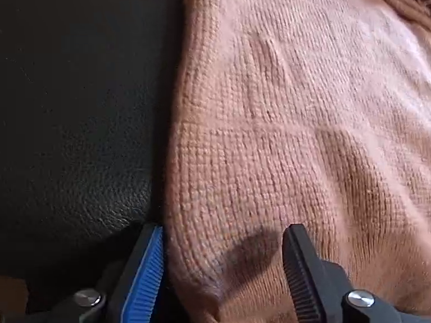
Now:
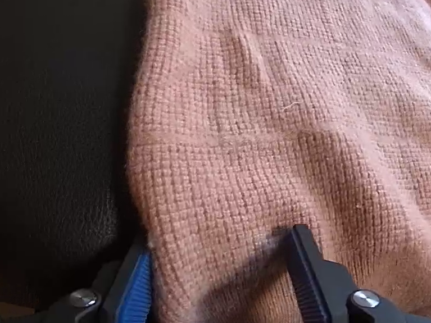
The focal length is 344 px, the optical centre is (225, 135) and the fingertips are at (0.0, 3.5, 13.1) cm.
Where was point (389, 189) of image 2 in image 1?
[390, 181]
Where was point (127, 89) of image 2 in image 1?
[173, 72]
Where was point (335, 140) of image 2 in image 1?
[345, 137]
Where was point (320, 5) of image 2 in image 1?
[328, 25]
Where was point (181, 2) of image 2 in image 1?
[220, 2]
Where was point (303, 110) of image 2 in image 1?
[318, 112]
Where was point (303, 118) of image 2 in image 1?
[318, 118]
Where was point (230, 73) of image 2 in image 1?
[260, 70]
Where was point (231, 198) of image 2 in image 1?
[261, 178]
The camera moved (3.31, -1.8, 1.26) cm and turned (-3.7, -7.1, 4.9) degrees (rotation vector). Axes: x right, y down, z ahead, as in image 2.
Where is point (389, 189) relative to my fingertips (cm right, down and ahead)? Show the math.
Match in image 1: (390, 181)
Lens distortion: noticeable, but triangulation still works here
Corrected for the turn = (390, 181) rotated by (3.7, 7.1, -4.9) degrees = (448, 144)
Shift in x = 448 - 389 = 59 px
Pixels from centre = 448 - 225 = 223 px
Depth = (focal length * move right - pixels from centre * move ahead) / shift = (344 * 3.31 - 223 * 1.26) / 59 = (1138.64 - 280.98) / 59 = 857.66 / 59 = 14.5 cm
Right of the camera: about 7.5 cm
Down from the camera: about 2.5 cm
From the fingertips = (right, down, depth) - fingertips = (7.5, 2.5, 14.5) - (0.0, 3.5, 13.1) = (7.5, -1.0, 1.4) cm
Between the fingers? no
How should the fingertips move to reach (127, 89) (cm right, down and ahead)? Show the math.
Match in image 1: (173, 72)
Lens distortion: small
Corrected for the turn = (173, 72) rotated by (3.7, 7.1, -4.9) degrees = (209, 53)
Shift in x = 209 - 127 = 82 px
Pixels from centre = 209 - 225 = -16 px
Depth = (focal length * move right - pixels from centre * move ahead) / shift = (344 * 3.31 - (-16) * 1.26) / 82 = (1138.64 - (-20.16)) / 82 = 1158.8 / 82 = 14.1 cm
Right of the camera: about -4.2 cm
Down from the camera: about -1.9 cm
From the fingertips = (right, down, depth) - fingertips = (-4.2, -1.9, 14.1) - (0.0, 3.5, 13.1) = (-4.2, -5.4, 1.0) cm
Between the fingers? no
